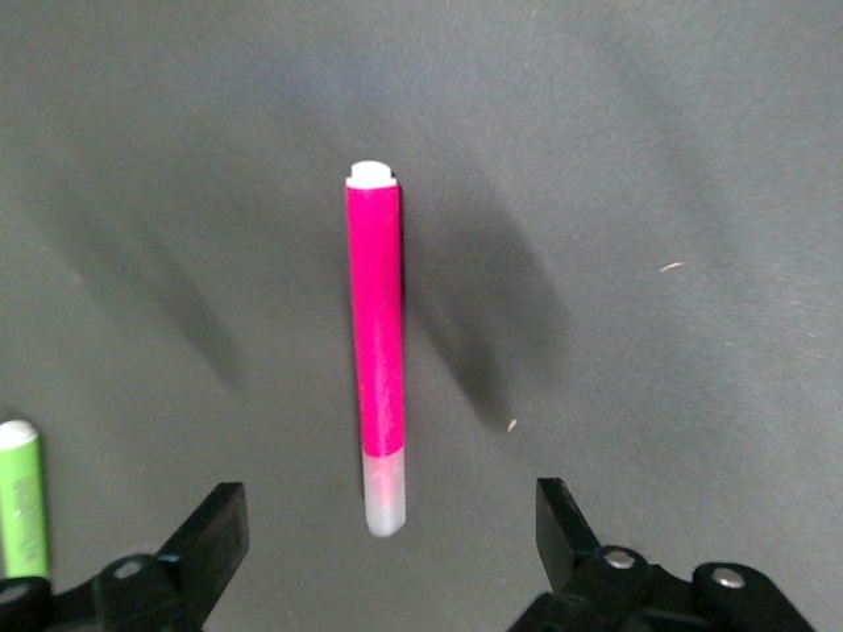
In this wrist-camera image, is the green pen seen at column 21, row 483 closer to the camera than the pink marker seen at column 373, row 210 or farther from it?
Answer: farther
Starting at the pink marker seen at column 373, row 210 in the picture, would you move down or up to reach the green pen seen at column 21, row 483?
Answer: down
Holding the gripper in place, does the green pen seen at column 21, row 483 have to shift left to align with it horizontally? Yes or no?
Answer: no
The pink marker seen at column 373, row 210 stays put; if you carried the green pen seen at column 21, row 483 there, would you move it right or left across the image?
Answer: right
